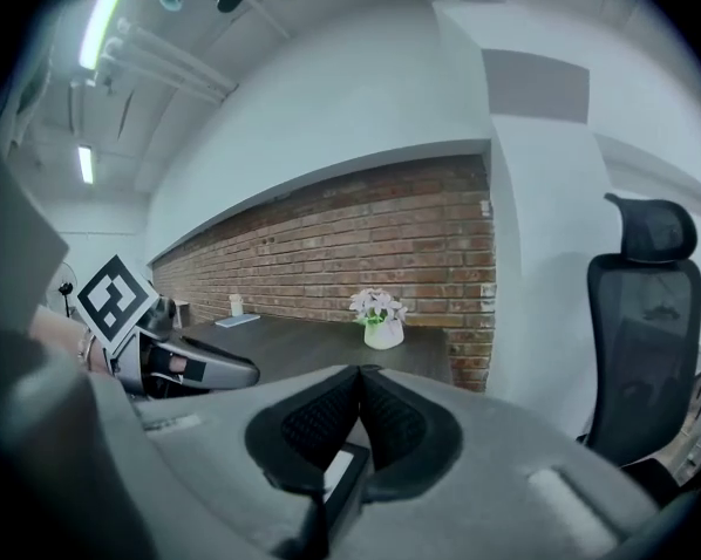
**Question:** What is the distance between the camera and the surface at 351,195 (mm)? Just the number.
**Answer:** 756

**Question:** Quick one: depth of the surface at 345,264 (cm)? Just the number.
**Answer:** 79.1

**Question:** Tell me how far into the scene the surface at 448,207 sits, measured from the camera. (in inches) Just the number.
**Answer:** 23.4

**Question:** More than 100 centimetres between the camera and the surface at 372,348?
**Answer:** No.

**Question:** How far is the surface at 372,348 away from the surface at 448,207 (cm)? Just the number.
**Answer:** 58.3

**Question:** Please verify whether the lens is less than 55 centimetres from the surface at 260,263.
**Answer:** No.

